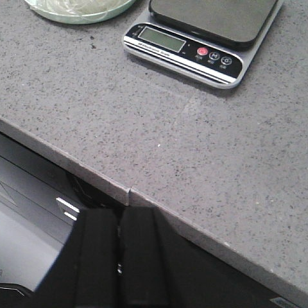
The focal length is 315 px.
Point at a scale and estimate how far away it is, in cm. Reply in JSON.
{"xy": [203, 38], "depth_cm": 37.5}
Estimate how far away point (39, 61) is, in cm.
39.5
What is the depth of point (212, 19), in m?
0.375
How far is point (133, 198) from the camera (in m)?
0.309
